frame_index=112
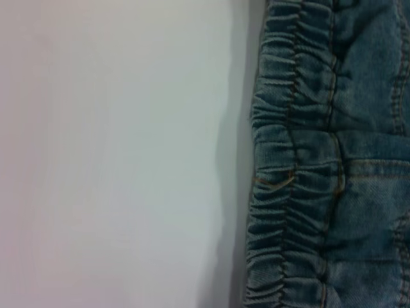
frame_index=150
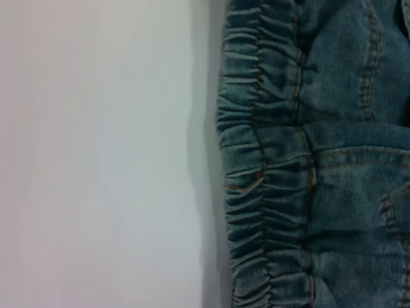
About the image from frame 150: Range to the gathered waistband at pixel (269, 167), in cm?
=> 19.0
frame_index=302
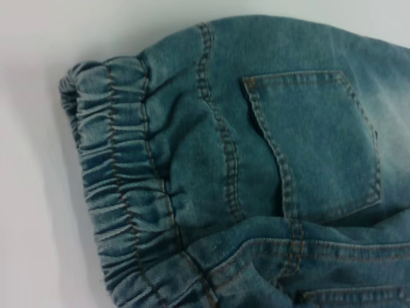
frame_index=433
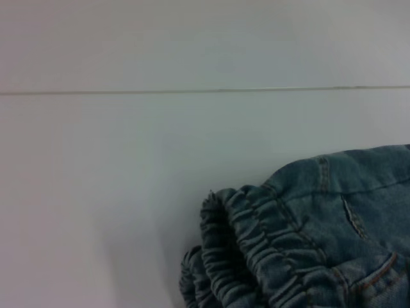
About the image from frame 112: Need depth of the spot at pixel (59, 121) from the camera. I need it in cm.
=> 16.3
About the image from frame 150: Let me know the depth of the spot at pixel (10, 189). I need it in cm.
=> 15.2
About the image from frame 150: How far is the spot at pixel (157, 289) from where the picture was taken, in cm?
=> 17.3
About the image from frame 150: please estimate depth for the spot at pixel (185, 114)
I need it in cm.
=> 18.4
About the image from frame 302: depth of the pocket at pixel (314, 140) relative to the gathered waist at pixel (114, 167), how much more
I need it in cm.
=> 8.5
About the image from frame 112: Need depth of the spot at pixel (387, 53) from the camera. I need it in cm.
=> 21.1
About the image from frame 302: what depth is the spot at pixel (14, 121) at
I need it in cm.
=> 19.4
